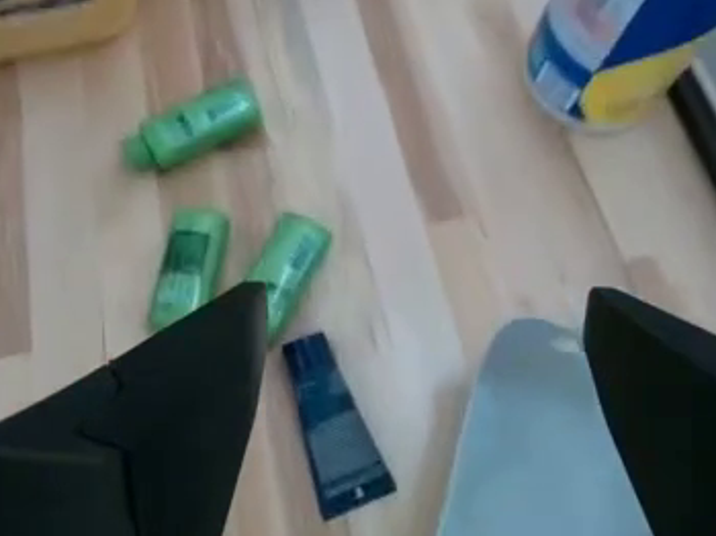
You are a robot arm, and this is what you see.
Q1. gripper pushed 200 millimeters where it points... still short of the small bright green bottle @ (297, 244)? Format: JSON
A1. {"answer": true}

Q2. Where does the small bright green bottle @ (297, 244) sit, left or right, with respect to the gripper? Format: JSON
A2. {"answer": "left"}

